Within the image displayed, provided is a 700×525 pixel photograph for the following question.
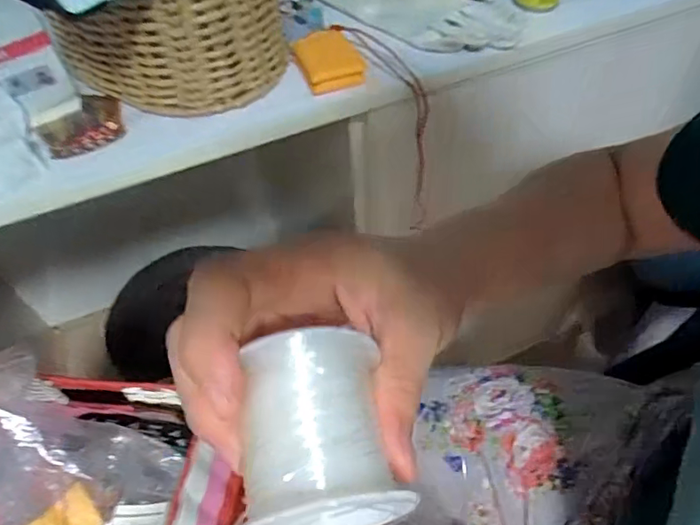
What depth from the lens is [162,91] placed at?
417 millimetres

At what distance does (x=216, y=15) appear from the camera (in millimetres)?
383

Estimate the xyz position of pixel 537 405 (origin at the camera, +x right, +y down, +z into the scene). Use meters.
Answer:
(0.181, 0.139, 0.485)

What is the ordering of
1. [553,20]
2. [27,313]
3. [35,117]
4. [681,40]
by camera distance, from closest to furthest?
[35,117], [553,20], [681,40], [27,313]

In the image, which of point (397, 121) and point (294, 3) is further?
point (294, 3)

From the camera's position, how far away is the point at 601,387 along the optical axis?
0.52m

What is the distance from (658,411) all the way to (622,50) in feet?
1.19

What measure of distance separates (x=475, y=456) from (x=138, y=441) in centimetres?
31.0

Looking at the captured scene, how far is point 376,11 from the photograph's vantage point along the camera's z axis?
52.0cm

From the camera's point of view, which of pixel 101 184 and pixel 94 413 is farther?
pixel 94 413

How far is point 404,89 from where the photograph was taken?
1.477ft

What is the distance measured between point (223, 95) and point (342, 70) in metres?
0.10

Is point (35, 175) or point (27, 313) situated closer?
point (35, 175)

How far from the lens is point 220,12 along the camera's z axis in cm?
38.3

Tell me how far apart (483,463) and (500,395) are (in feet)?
0.22

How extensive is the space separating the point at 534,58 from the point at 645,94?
0.642ft

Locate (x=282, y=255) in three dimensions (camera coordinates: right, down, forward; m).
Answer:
(-0.020, -0.002, 0.153)

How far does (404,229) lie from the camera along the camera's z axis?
58.0 centimetres

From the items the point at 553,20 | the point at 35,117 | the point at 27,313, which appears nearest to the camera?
the point at 35,117

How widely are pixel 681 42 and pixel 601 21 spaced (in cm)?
15.1

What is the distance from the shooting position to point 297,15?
0.51 meters

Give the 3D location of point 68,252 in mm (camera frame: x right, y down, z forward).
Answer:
(-652, -21, 1213)

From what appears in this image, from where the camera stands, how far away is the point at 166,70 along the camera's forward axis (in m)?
0.40
